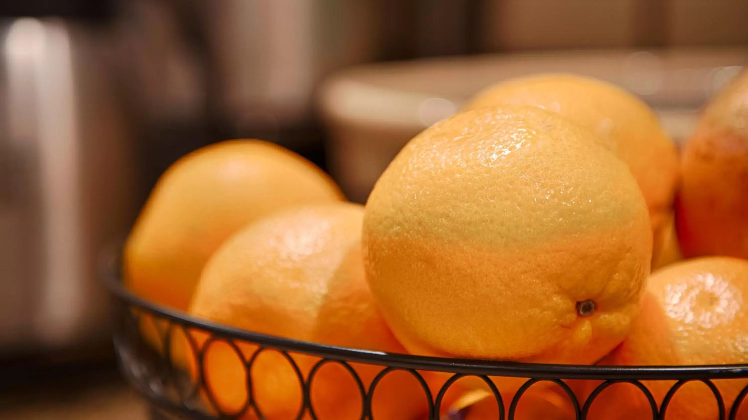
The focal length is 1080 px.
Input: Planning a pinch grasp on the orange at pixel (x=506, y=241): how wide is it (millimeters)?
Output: I'd put it at 78 mm.
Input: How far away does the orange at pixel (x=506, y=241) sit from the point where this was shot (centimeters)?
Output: It's roughly 28.7 cm from the lens.
